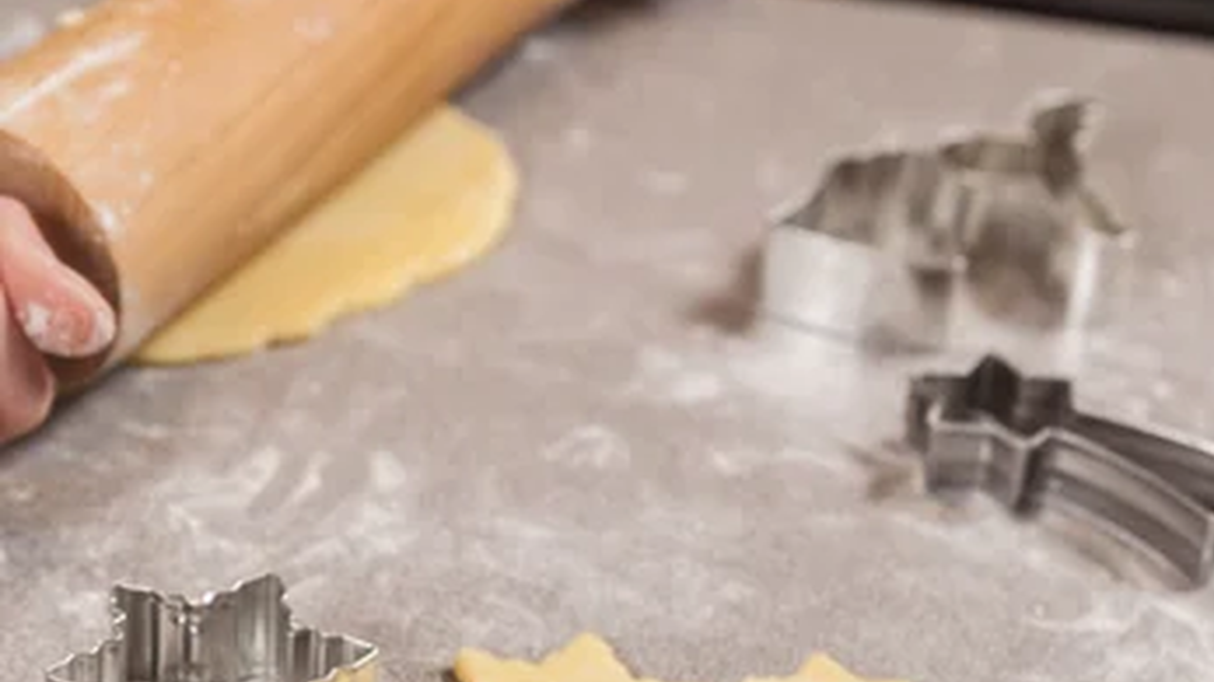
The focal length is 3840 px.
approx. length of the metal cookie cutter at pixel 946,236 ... 7.8 centimeters
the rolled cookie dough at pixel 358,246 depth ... 85.9 centimeters
